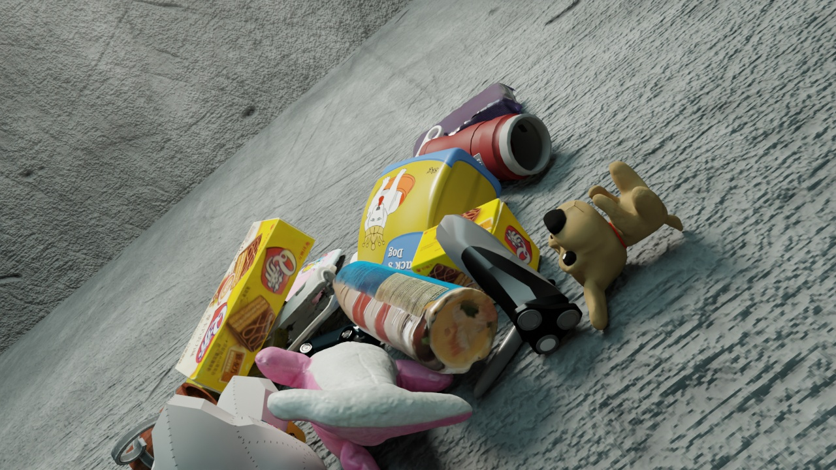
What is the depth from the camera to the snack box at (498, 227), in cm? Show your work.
Edges: (411, 268), (531, 238)
Physical size across the line of sight ~ 13.0 cm
Size in pixels = sqrt((531 - 411)**2 + (268 - 238)**2) = 124 px
Focal length ~ 600 px
Distance = focal length * physical size / size in pixels = 600 * 13.0 / 124 = 62.9 cm
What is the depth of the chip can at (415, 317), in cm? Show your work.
Edges: (333, 287), (497, 331)
Physical size across the line of sight ~ 17.0 cm
Size in pixels = sqrt((497 - 333)**2 + (331 - 287)**2) = 170 px
Distance = focal length * physical size / size in pixels = 600 * 17.0 / 170 = 60.0 cm
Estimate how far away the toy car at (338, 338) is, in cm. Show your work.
Edges: (298, 351), (377, 339)
Physical size across the line of sight ~ 9.7 cm
Size in pixels = sqrt((377 - 298)**2 + (351 - 339)**2) = 80 px
Distance = focal length * physical size / size in pixels = 600 * 9.7 / 80 = 72.8 cm
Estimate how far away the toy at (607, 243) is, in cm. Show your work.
Edges: (588, 312), (682, 224)
Physical size across the line of sight ~ 11.3 cm
Size in pixels = sqrt((682 - 588)**2 + (312 - 224)**2) = 129 px
Distance = focal length * physical size / size in pixels = 600 * 11.3 / 129 = 52.6 cm
